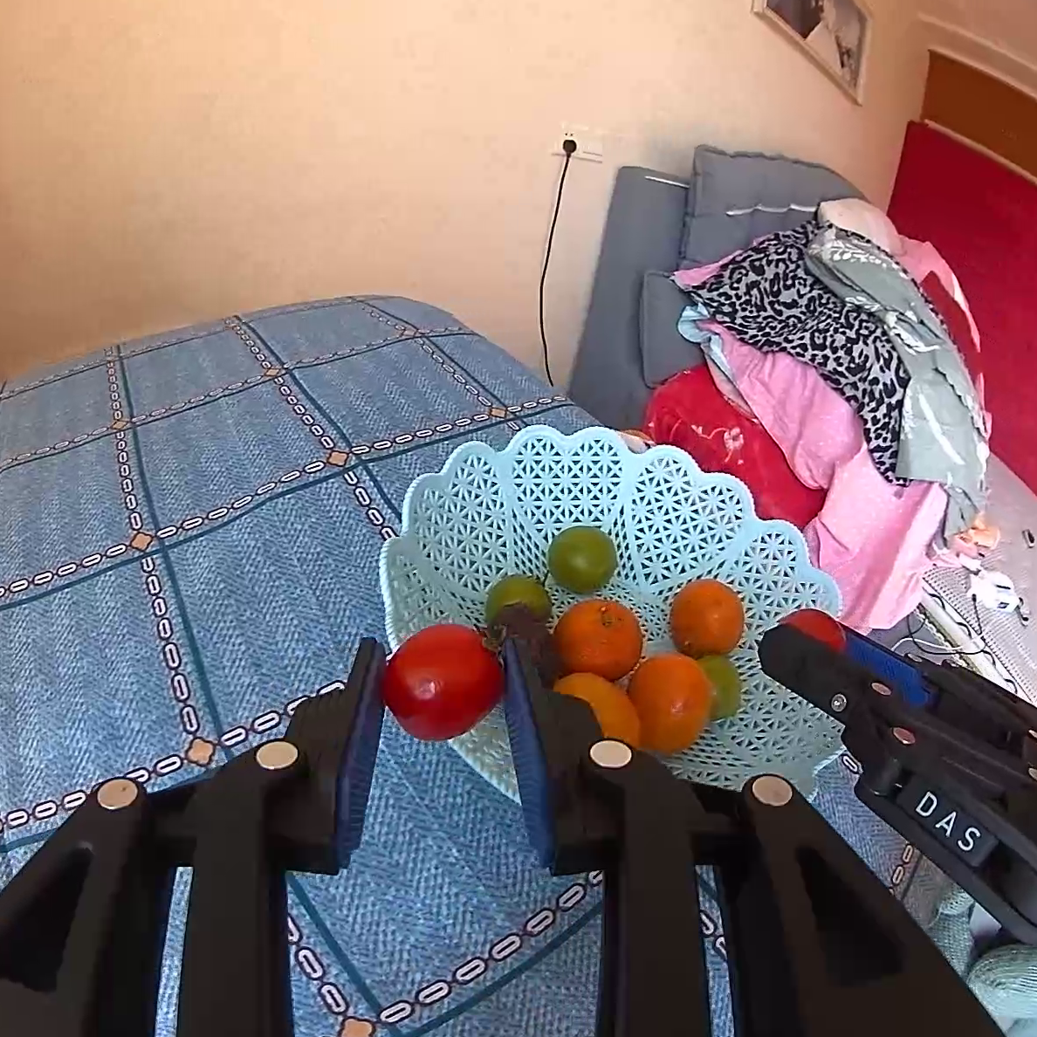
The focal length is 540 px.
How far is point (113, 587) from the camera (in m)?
0.24
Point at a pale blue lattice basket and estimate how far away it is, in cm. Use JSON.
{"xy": [631, 497], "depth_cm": 28.6}
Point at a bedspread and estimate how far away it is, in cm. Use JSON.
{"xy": [56, 550], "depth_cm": 24.6}
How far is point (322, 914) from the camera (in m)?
0.15
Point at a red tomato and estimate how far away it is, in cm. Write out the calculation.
Position in the image: (442, 680)
Endpoints: (396, 719), (485, 645)
Apparent size = √((485 - 396)² + (719 - 645)²) = 116 px
Real size ≈ 2.5 cm
Depth = focal length × real size / apparent size = 540 × 2.5 / 116 = 11.6 cm
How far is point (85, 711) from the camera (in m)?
0.19
